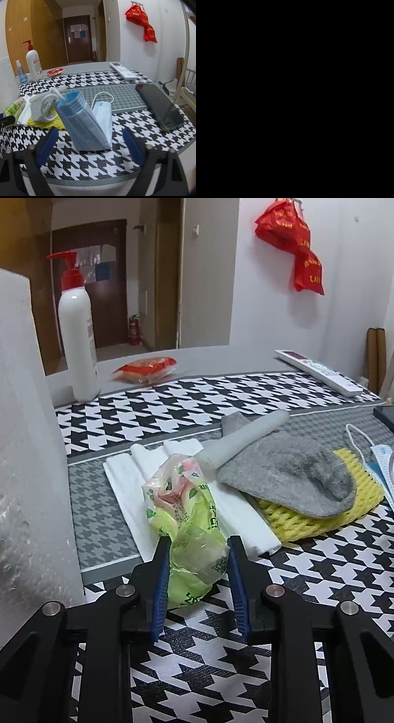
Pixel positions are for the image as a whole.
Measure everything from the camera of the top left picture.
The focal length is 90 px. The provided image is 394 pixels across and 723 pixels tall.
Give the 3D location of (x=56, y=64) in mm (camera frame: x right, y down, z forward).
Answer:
(-1055, -890, 2139)

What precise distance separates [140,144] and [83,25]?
3.976 metres

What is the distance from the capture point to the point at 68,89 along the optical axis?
265 millimetres

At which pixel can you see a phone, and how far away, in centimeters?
(159, 104), 18.2 centimeters

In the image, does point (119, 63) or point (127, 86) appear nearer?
point (127, 86)

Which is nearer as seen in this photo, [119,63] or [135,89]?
[135,89]

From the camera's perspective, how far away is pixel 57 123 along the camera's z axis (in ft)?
0.483

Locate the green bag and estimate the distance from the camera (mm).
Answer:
(13,108), 138 mm

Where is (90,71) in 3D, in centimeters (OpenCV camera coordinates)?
(-3.2, -11.7, 39.0)

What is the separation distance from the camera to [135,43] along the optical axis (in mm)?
1097

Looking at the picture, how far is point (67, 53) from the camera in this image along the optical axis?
3.338 metres

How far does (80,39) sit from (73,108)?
3.866 metres

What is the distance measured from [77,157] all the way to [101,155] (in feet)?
0.113

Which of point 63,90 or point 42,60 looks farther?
point 42,60

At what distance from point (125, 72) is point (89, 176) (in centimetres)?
32.0

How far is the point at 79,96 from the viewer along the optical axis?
3.11 inches

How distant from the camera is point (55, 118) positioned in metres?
0.154

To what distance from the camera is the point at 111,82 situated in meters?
0.296

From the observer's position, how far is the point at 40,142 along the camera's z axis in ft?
0.220
